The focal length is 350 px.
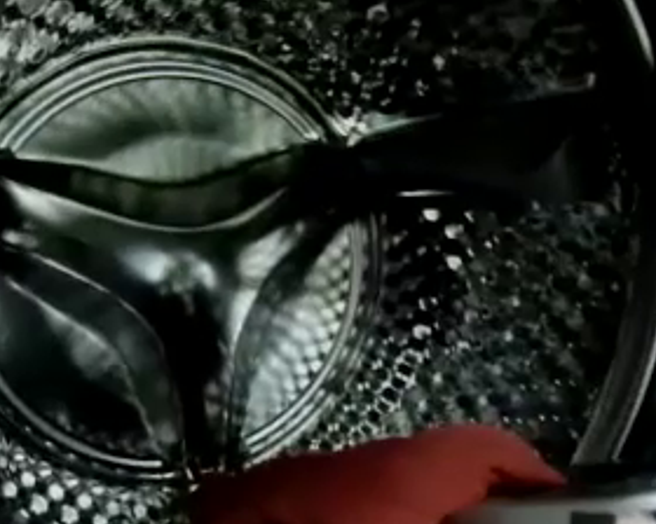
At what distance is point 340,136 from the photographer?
1.550 feet

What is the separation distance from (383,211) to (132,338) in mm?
357

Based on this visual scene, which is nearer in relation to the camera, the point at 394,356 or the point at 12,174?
the point at 12,174

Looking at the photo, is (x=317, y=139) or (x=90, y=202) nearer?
(x=90, y=202)

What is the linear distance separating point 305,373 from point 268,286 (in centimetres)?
13.6

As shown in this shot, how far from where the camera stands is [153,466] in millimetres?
361

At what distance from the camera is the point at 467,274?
423mm

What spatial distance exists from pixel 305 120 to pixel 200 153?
0.472 feet

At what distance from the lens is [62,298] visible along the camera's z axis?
307 mm

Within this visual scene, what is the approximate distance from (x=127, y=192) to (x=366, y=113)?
0.287m

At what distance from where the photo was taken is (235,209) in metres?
0.398

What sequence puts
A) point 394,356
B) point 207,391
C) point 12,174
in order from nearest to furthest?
point 12,174 → point 207,391 → point 394,356

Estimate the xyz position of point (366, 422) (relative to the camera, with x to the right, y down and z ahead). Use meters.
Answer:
(0.058, 0.199, 0.431)

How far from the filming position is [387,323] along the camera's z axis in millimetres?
482

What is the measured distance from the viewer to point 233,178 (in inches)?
15.64

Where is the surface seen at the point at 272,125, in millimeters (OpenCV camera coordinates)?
(-59, -167, 437)

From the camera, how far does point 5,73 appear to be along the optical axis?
0.242m
